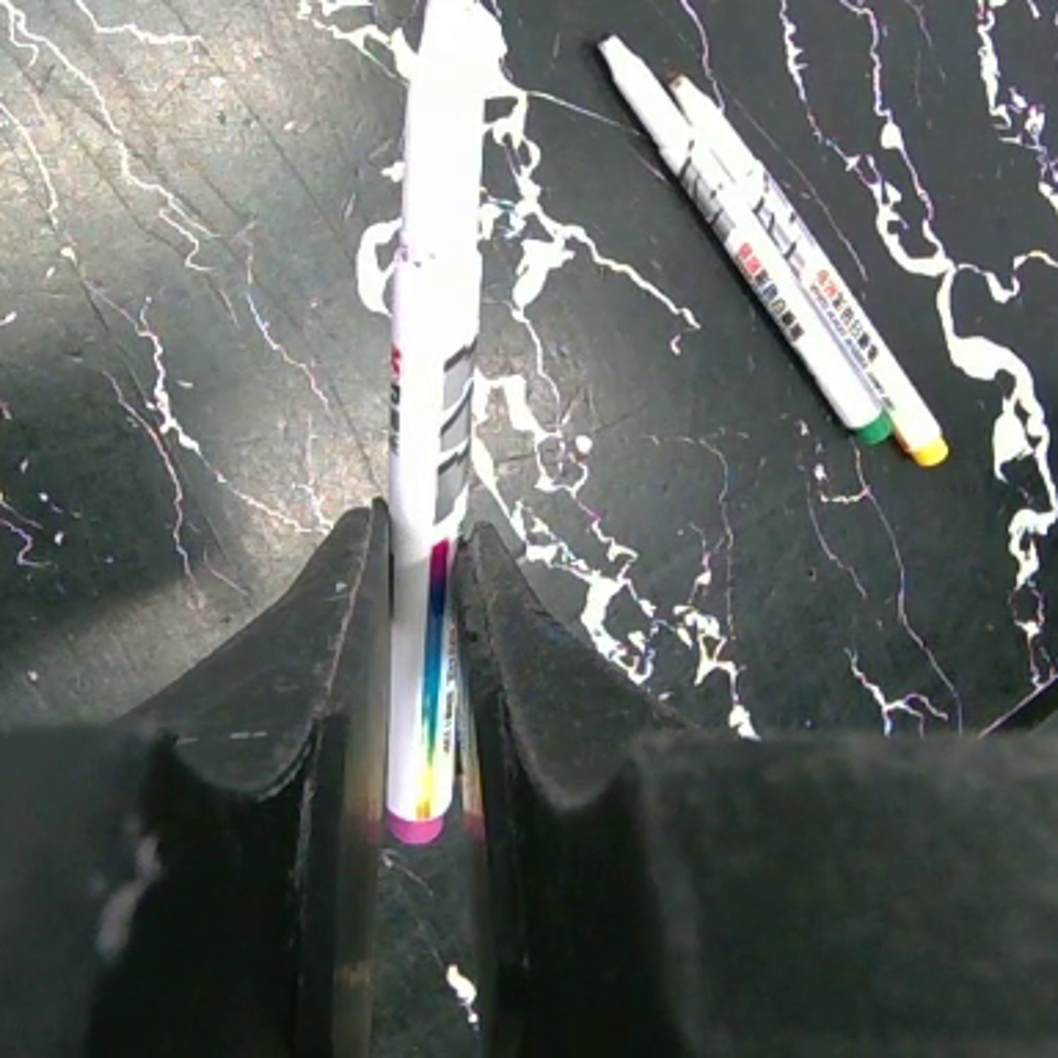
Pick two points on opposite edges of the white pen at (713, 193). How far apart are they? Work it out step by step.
True span ≈ 12.7 cm
Endpoints: (609, 40), (881, 439)
Span in pixels = √((881 − 609)² + (439 − 40)²) = 483 px
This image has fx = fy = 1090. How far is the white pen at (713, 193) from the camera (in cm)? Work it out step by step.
Distance = focal length × true span ÷ span in pixels = 1090 × 12.7 ÷ 483 = 28.7 cm
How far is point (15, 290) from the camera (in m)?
0.218
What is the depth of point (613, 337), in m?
0.267
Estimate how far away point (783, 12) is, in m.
0.277
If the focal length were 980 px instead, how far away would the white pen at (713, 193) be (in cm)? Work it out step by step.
Distance = focal length × true span ÷ span in pixels = 980 × 12.7 ÷ 483 = 25.8 cm
